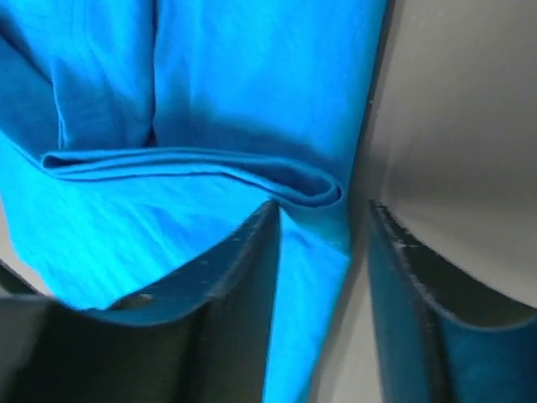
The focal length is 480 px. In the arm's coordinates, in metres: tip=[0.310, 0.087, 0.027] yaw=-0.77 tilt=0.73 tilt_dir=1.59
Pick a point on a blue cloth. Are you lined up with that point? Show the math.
Blue cloth: at (162, 58)
Spot straight below the gripper: (327, 207)
Error right in the picture ≈ -0.073 m
Error up in the picture ≈ 0.039 m
Picture right, in the arm's axes = (cos(yaw), sin(yaw)) = (cos(-0.77), sin(-0.77)) = (0.718, -0.696)
Picture up, in the arm's axes = (-sin(yaw), cos(yaw)) = (0.696, 0.718)
Move = error right * picture right + error up * picture up = -0.073 * (0.718, -0.696) + 0.039 * (0.696, 0.718) = (-0.025, 0.079) m
Target = tip + move = (0.310, 0.087) + (-0.025, 0.079) = (0.285, 0.166) m
Length of the move = sqrt((-0.025)^2 + 0.079^2) = 0.083 m
Lined up (within 0.02 m)? 0.083 >= 0.02, so no
